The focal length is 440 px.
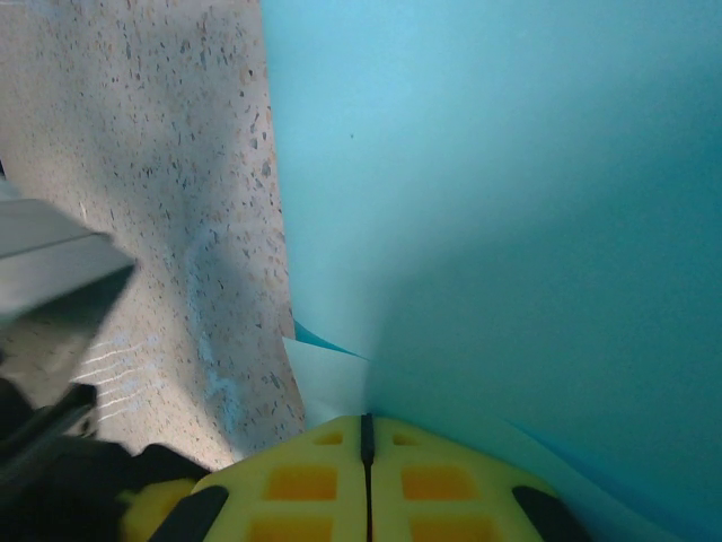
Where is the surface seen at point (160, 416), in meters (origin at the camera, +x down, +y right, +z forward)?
(0.074, -0.107, 0.232)

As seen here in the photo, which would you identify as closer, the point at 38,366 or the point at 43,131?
the point at 38,366

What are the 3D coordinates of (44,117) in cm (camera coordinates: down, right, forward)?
(-9.5, -19.2, 26.4)

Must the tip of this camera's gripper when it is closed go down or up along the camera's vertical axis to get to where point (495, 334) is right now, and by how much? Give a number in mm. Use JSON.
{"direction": "up", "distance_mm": 26}

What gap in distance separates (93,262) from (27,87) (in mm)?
285

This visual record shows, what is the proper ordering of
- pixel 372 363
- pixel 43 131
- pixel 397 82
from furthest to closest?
1. pixel 43 131
2. pixel 372 363
3. pixel 397 82

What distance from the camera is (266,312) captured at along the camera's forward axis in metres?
0.12

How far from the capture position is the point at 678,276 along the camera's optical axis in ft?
0.15

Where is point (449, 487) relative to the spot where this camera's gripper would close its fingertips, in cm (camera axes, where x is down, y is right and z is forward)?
(-0.1, 1.2, -2.3)

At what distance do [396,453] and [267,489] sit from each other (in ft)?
0.07

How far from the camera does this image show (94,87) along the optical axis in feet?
0.59

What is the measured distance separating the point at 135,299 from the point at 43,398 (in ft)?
0.42

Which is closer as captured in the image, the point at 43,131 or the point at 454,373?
the point at 454,373

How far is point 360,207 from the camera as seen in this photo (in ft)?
0.26

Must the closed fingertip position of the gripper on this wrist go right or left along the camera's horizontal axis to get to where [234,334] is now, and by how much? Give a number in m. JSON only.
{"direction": "left", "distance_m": 0.041}

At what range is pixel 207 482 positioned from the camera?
0.06 m

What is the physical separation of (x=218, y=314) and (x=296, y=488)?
0.08 m

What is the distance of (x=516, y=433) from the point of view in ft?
0.22

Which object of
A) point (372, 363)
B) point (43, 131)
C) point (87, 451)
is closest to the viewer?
point (372, 363)

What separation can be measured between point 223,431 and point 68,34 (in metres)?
0.18

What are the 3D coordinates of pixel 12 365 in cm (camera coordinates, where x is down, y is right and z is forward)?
(1.4, -5.4, 6.8)

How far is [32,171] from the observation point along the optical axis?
346 mm

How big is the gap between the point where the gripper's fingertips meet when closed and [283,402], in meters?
0.04

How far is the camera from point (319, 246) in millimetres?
93

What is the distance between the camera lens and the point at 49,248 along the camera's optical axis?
0.07 meters

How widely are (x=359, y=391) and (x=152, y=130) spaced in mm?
113
